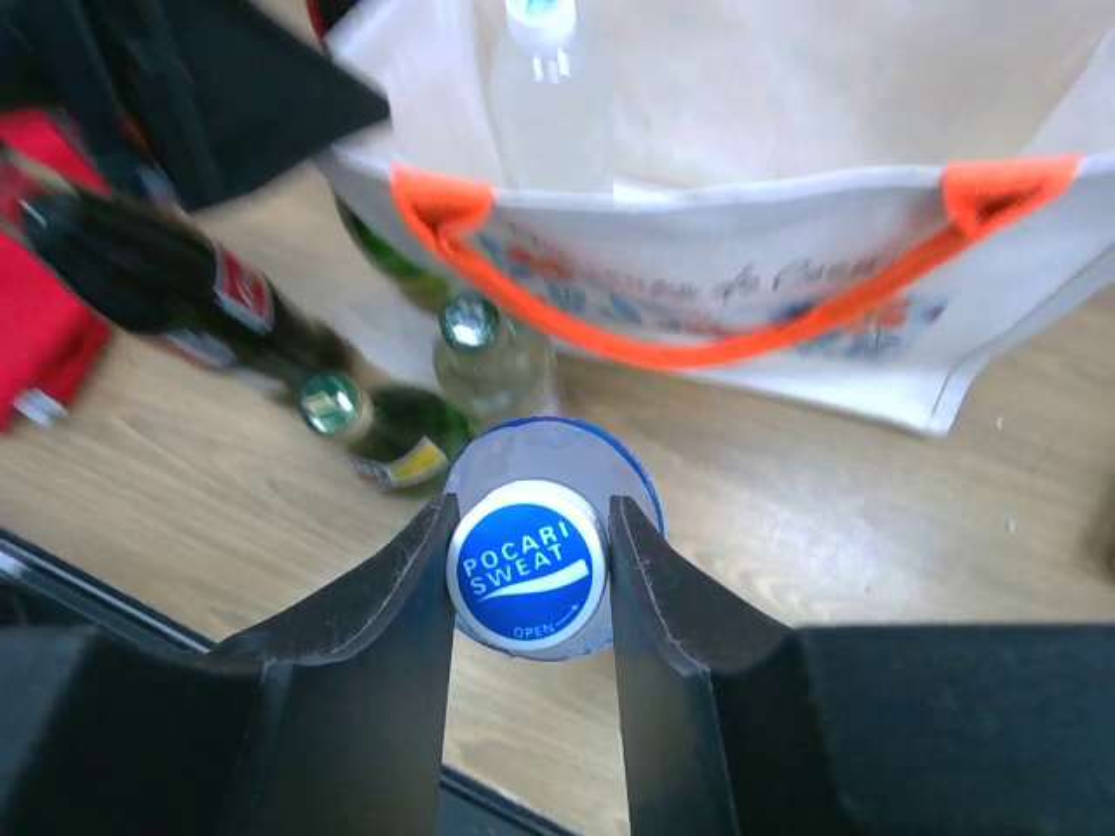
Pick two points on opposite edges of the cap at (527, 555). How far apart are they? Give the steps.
Physical size ≈ 3.2 cm
Endpoints: (527, 481), (527, 653)
Size in the image = 653 - 481 = 172 px
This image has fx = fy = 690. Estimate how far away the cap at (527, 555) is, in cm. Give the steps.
Depth = focal length · physical size / size in the image = 690 · 3.2 / 172 = 12.8 cm
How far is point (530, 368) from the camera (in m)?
0.352
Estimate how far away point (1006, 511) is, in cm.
43.4
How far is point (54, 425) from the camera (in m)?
0.493
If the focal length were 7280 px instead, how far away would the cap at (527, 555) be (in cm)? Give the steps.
Depth = focal length · physical size / size in the image = 7280 · 3.2 / 172 = 135.4 cm
